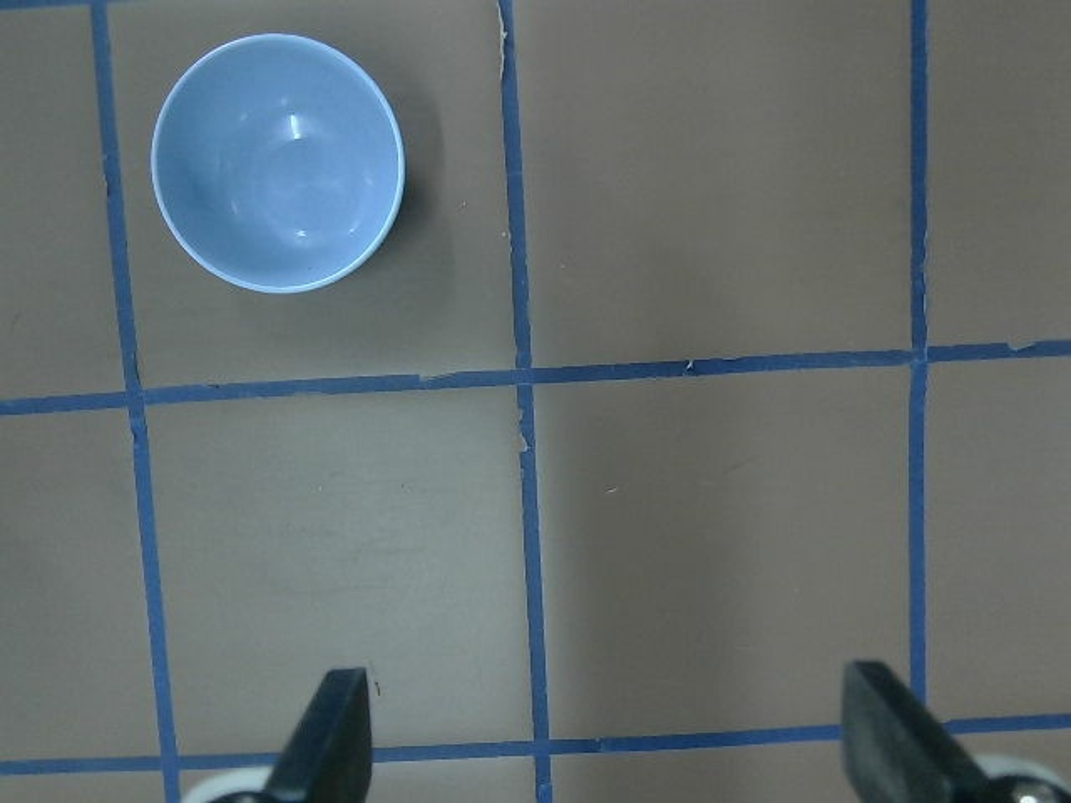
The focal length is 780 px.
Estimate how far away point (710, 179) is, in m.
0.466
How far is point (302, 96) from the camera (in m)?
0.441
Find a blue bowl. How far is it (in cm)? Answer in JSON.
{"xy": [278, 163], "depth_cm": 45.7}
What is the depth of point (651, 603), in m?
0.491
